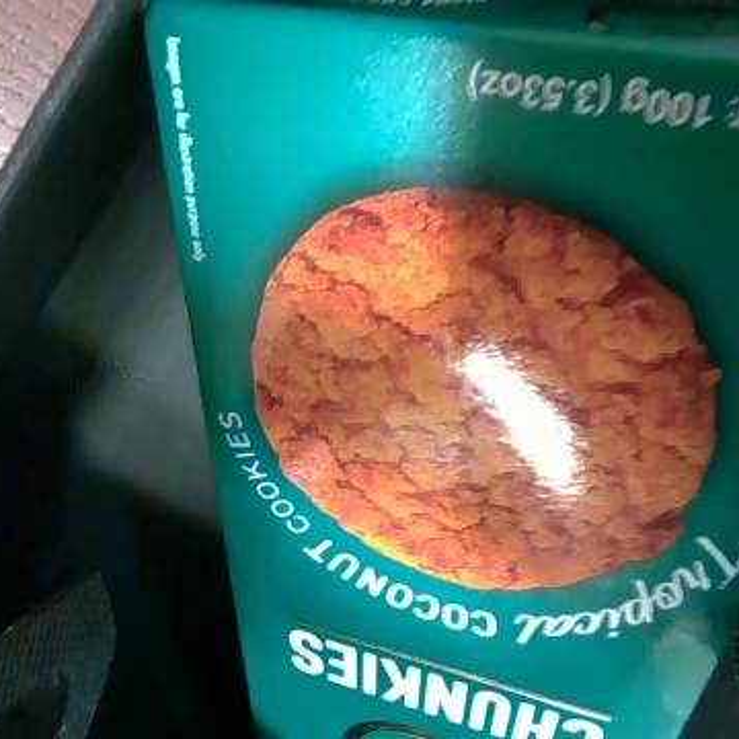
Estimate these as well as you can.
### what's the in-plane offset to the teal box at column 561, row 228 from the tool tip's line
[cm]
right: 1.6 centimetres / up: 5.5 centimetres

